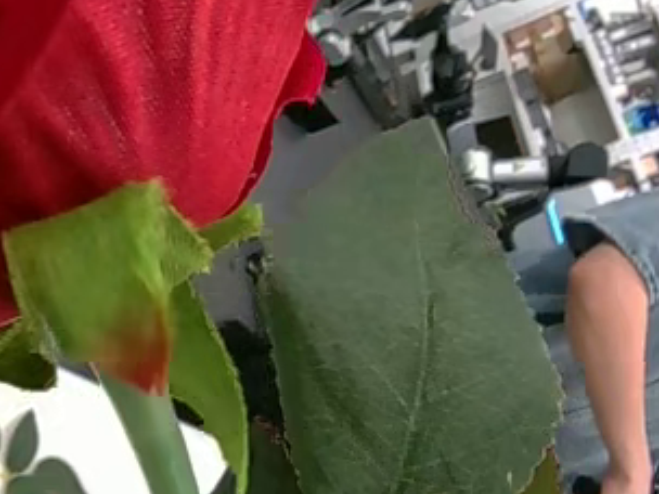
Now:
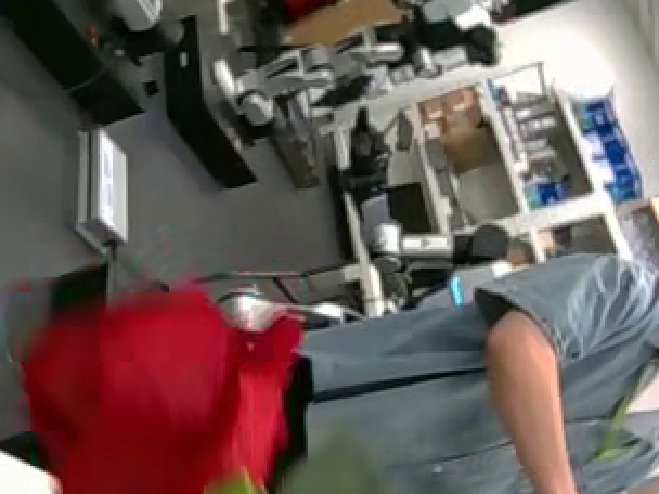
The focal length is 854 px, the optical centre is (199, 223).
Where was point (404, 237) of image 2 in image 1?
[494, 162]
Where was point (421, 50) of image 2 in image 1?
out of view
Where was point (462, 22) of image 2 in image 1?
out of view
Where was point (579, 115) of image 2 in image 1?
out of view
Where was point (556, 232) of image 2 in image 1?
out of view
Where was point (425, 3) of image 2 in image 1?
out of view
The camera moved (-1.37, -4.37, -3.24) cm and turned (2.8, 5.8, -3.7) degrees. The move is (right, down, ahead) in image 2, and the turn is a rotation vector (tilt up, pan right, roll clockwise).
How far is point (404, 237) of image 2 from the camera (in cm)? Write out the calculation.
Same point in image 1: (494, 162)
Lens distortion: small
Corrected for the turn = (494, 162) rotated by (-2.8, -5.8, 3.7) degrees = (402, 221)
Disparity in y = 221 - 237 = -16 px
Pixels from centre = 221 - 223 = -2 px
Depth = (focal length * move down - pixels from centre * move ahead) / disparity = (854 * (-4.37) - (-2) * (-3.24)) / (-16) = (-3731.98 - 6.48) / (-16) = -3738.46 / (-16) = 233.7 cm
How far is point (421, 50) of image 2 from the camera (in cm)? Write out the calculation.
Same point in image 1: out of view, so can't triangulate
Depth by eye ≈ 384.6 cm
